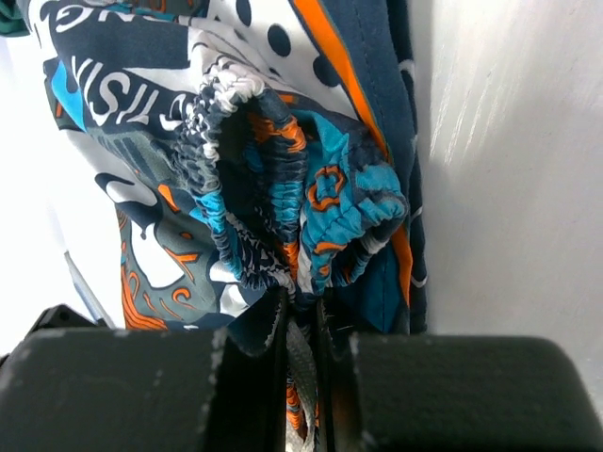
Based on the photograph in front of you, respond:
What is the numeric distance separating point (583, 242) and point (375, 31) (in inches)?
2.86

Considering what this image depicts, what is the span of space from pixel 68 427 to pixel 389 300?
0.341 ft

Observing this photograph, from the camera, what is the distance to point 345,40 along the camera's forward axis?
3.94 inches

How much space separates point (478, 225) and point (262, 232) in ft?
0.214

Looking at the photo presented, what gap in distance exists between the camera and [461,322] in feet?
0.384

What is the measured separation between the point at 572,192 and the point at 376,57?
0.191ft

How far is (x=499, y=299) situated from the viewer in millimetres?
104

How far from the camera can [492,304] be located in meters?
0.106

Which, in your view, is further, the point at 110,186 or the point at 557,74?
the point at 110,186

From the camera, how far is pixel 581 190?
0.269ft

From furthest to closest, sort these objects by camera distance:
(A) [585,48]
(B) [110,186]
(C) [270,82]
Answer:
(B) [110,186], (C) [270,82], (A) [585,48]

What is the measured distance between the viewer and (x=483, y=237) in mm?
102

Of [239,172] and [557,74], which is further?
[239,172]

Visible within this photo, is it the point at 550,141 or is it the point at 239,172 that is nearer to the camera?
the point at 550,141

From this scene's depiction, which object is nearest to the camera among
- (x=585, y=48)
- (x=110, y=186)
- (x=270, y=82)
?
(x=585, y=48)

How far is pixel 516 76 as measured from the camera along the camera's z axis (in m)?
0.084

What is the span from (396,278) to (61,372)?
0.331 ft

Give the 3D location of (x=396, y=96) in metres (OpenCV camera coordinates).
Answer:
(0.025, -0.036, 0.100)

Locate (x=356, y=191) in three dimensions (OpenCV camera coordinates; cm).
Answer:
(1.3, -0.9, 9.5)

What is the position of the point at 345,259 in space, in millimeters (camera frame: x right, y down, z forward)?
(12, 10, 114)

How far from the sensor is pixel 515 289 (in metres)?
0.100

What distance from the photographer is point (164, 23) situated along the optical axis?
0.404 ft

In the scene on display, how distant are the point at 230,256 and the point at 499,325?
0.276 feet
